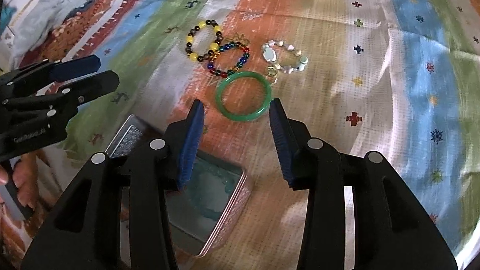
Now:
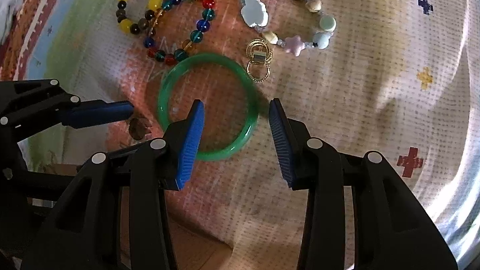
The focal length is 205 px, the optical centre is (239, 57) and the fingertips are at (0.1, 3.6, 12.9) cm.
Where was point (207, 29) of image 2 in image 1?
[245, 62]
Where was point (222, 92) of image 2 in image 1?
[252, 89]
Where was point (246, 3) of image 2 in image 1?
[266, 50]
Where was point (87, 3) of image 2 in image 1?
[152, 40]
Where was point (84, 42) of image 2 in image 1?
[153, 62]
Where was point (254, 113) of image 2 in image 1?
[269, 97]
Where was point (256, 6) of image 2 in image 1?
[271, 52]
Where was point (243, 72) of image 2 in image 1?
[265, 80]
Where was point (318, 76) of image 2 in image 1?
[299, 82]
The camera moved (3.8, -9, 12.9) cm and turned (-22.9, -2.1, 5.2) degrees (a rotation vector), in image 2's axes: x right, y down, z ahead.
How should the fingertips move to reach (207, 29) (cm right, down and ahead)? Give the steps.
Same point in image 1: (245, 62)
Lens distortion: small
With the camera's turn undone = (245, 62) rotated by (22.9, 2.1, -5.2) degrees = (250, -25)
Disparity in y = -25 - 29 = -54 px
Pixels from centre = -25 - 57 = -82 px
Depth = (focal length * move down - pixels from centre * move ahead) / disparity = (205 * (-9) - (-82) * 12.9) / (-54) = (-1845 - (-1057.8)) / (-54) = -787.2 / (-54) = 14.6 cm
Right of the camera = (x - centre x) * depth / focal length = (207 - 239) * 14.6 / 205 = -2.3 cm
Down from the camera = (y - centre y) * depth / focal length = (29 - 57) * 14.6 / 205 = -2.0 cm
Offset = (right, down, depth) - fingertips = (-2.3, -2.0, 14.6) - (0.1, 3.6, 12.9) = (-2.4, -5.6, 1.7) cm
Would the fingertips close on that exact spot? no
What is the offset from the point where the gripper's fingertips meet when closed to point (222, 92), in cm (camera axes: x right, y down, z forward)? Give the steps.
Same point in image 1: (252, 89)
Lens distortion: small
With the camera's turn undone = (252, 89) rotated by (22.9, 2.1, -5.2) degrees = (259, 4)
Disparity in y = 4 - 92 = -88 px
Pixels from centre = 4 - 57 = -53 px
Depth = (focal length * move down - pixels from centre * move ahead) / disparity = (205 * (-9) - (-53) * 12.9) / (-88) = (-1845 - (-683.7)) / (-88) = -1161.3 / (-88) = 13.2 cm
Right of the camera = (x - centre x) * depth / focal length = (222 - 239) * 13.2 / 205 = -1.1 cm
Down from the camera = (y - centre y) * depth / focal length = (92 - 57) * 13.2 / 205 = 2.3 cm
Offset = (right, down, depth) - fingertips = (-1.1, 2.3, 13.2) - (0.1, 3.6, 12.9) = (-1.2, -1.3, 0.3) cm
Would the fingertips close on that exact spot? maybe
